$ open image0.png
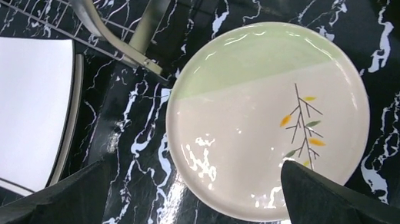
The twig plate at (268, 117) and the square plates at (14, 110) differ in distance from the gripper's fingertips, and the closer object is the twig plate.
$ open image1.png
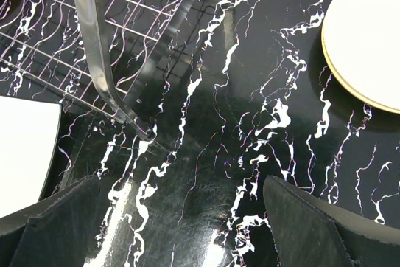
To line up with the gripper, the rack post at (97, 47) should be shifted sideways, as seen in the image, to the right.
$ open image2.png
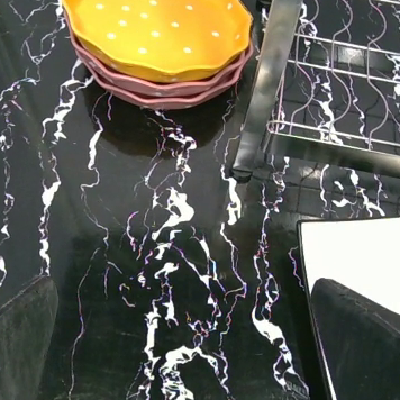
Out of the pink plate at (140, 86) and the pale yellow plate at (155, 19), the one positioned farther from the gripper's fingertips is the pale yellow plate.
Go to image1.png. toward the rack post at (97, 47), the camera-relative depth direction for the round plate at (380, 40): closer
